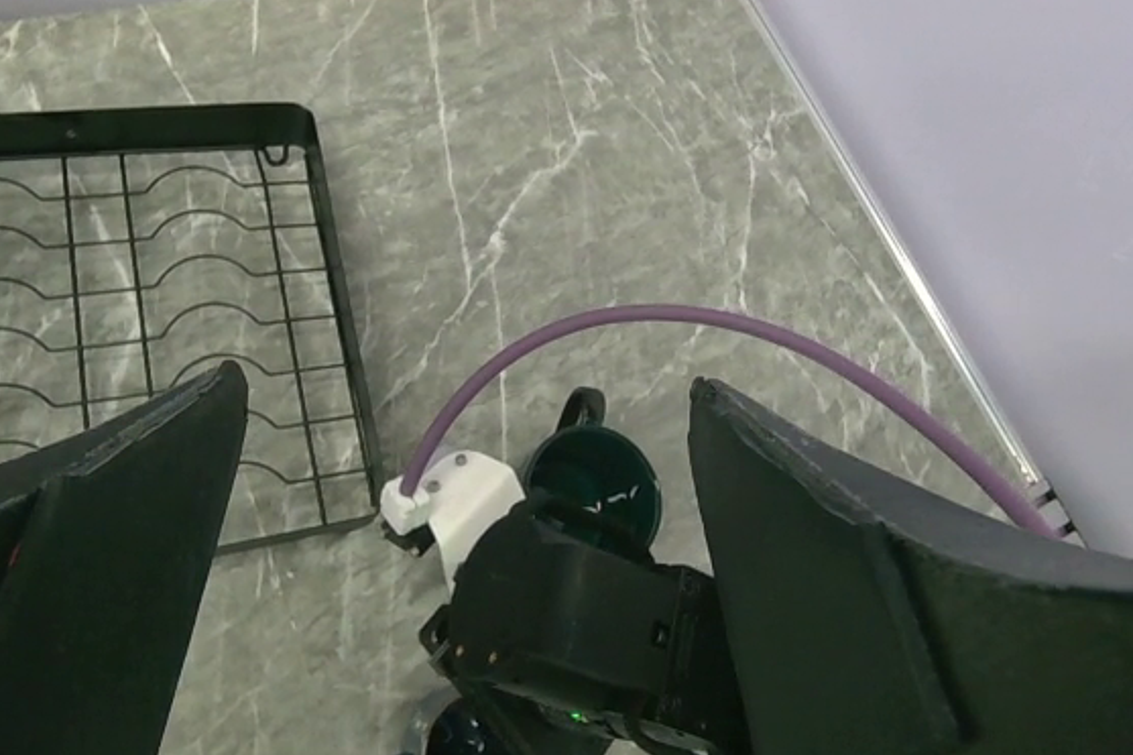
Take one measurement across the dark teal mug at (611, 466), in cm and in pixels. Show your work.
Actual size ~ 7.7 cm
Endpoints: (551, 436), (660, 491)
Apparent size = sqrt((660 - 551)**2 + (491 - 436)**2) = 122 px
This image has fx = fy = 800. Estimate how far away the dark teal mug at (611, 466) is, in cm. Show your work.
Distance from the camera = focal length * actual size / apparent size = 800 * 7.7 / 122 = 50.5 cm
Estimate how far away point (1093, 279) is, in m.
0.647
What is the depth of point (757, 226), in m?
0.708
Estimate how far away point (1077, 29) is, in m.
0.610
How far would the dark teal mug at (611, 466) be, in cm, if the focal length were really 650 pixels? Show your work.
Distance from the camera = focal length * actual size / apparent size = 650 * 7.7 / 122 = 41.0 cm
